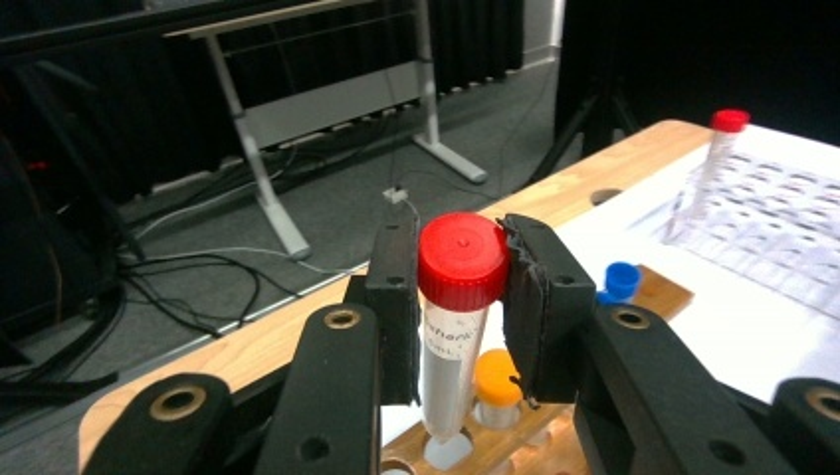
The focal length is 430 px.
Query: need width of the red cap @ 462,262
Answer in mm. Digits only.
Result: 17
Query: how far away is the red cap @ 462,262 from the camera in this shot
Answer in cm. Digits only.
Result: 8.1
